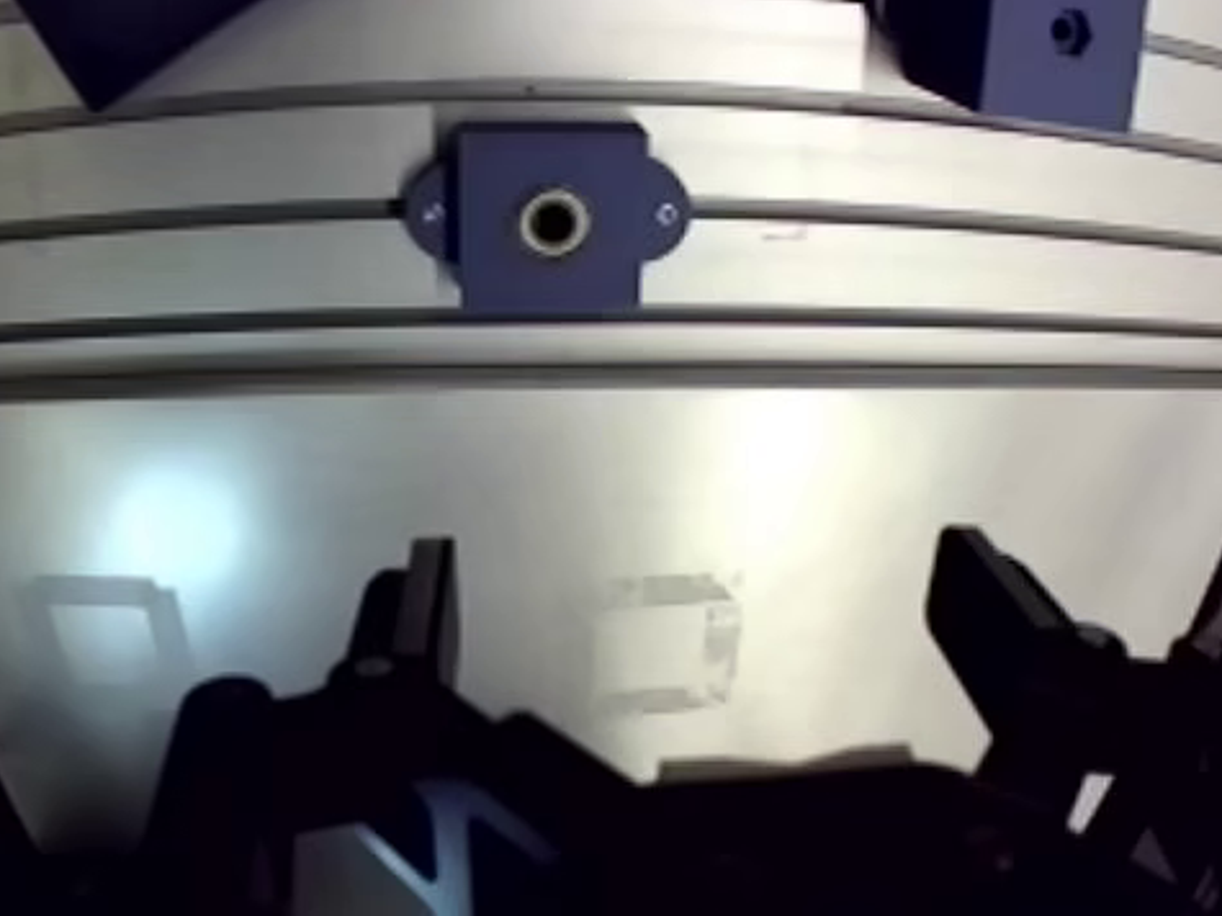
Find the true width of the blue flanged housing at (546, 204). Use metres. Tell me briefly. -> Somewhere near 0.078 metres.
What's the real length of the blue flanged housing at (546, 204), longest dimension? Use metres. Tell me briefly. -> About 0.119 metres.
